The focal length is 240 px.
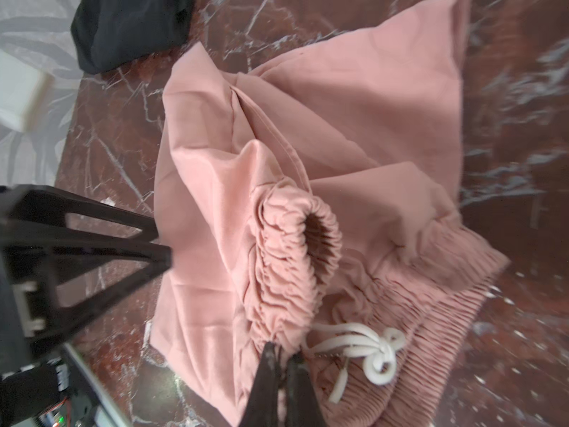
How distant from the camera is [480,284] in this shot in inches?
6.10

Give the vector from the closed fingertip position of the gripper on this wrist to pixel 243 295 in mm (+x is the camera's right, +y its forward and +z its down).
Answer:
(-16, 14, -16)

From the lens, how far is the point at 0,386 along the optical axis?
0.315 m

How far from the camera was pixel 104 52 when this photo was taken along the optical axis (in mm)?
382

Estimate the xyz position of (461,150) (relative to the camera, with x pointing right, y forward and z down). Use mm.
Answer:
(133, 182, -44)

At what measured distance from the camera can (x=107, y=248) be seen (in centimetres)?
13.0

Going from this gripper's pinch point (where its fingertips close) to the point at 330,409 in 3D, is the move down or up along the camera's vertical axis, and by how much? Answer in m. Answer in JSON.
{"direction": "down", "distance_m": 0.054}

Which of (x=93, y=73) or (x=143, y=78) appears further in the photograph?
(x=93, y=73)

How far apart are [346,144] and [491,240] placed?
12.0cm

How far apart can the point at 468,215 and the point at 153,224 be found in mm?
242

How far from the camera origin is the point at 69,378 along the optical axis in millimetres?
374

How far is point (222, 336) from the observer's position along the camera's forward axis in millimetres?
191

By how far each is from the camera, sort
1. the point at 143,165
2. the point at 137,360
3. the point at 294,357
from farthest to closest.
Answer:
the point at 143,165, the point at 137,360, the point at 294,357

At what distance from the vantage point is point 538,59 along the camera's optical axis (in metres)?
0.169

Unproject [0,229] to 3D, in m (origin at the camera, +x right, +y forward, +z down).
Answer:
(-0.126, 0.103, 0.006)

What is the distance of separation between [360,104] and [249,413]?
207mm

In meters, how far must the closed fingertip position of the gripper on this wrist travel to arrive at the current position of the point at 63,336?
0.118

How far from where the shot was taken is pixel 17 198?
0.450 feet

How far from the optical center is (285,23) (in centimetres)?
26.8

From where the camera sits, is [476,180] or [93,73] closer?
[476,180]

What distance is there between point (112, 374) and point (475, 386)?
0.429 metres

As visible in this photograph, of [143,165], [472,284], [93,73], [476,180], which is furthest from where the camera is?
[93,73]

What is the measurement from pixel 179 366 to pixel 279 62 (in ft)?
0.912

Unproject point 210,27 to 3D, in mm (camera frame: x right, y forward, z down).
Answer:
(-100, 323, -236)

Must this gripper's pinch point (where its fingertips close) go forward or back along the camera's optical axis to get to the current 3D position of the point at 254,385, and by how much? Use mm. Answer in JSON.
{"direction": "back", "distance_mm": 24}

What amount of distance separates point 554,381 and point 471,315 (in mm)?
57

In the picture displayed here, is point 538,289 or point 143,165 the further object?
point 143,165
